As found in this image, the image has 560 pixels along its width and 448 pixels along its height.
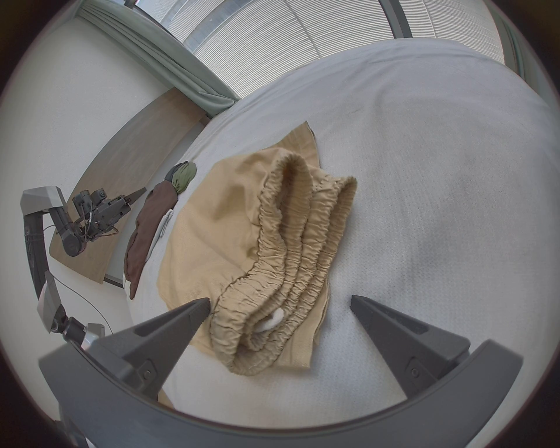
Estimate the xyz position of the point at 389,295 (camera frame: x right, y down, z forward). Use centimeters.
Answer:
(6.4, 4.2, 7.1)

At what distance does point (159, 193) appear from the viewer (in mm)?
467

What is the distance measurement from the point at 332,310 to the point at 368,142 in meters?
0.156

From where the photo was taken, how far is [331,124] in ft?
0.576

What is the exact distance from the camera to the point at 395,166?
10.3 centimetres

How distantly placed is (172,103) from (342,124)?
1.425 m

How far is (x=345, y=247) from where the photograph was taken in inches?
3.96

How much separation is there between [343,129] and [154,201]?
60.6 cm

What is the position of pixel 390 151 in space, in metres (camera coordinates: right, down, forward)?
(0.102, -0.067, 0.110)

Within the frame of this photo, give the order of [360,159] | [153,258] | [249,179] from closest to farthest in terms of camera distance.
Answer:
[360,159], [249,179], [153,258]

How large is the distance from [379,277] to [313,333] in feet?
0.174

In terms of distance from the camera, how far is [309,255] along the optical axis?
96 millimetres

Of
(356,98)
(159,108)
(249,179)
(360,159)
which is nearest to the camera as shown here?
(360,159)

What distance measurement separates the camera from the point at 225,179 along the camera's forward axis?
7.04 inches

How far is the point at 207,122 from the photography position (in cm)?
111.9

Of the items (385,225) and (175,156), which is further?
(175,156)

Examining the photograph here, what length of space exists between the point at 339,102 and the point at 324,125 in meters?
0.074

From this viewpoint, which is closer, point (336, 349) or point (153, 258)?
point (336, 349)

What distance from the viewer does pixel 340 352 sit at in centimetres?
7.0

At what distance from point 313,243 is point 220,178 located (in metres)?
0.157

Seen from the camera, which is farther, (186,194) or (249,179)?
(186,194)

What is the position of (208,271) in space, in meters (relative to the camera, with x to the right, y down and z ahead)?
(-0.055, 0.036, 0.107)

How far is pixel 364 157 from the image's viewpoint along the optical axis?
125mm
